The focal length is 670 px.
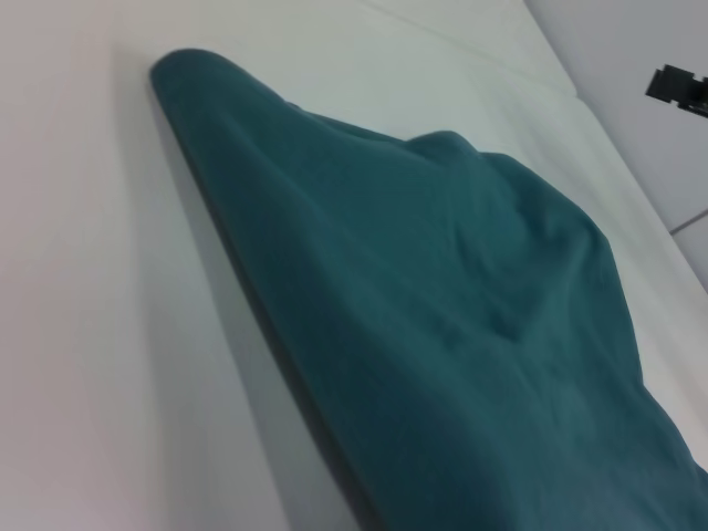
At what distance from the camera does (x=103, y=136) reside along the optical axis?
23.6cm

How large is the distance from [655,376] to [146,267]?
41.1 cm

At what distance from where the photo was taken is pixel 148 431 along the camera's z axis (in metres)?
0.190

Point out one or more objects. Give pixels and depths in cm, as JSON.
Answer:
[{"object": "folded shirt", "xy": [443, 333], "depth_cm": 29.6}]

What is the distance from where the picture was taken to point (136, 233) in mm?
223

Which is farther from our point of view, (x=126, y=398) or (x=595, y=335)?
(x=595, y=335)

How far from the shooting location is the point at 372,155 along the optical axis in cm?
33.9

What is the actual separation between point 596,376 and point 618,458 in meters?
0.048

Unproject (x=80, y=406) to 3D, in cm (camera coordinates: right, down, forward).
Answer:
(-7.0, 3.6, 17.9)

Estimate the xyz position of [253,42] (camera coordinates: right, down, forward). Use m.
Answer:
(-0.047, -0.116, 0.344)

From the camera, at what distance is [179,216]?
0.791 ft

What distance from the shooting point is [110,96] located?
0.817 feet

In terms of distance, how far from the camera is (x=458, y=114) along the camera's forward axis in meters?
0.497

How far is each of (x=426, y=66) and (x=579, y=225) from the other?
0.162m

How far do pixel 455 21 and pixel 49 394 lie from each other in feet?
1.760

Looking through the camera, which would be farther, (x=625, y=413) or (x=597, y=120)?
(x=597, y=120)

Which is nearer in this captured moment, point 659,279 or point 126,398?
point 126,398

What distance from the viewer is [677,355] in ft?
1.839
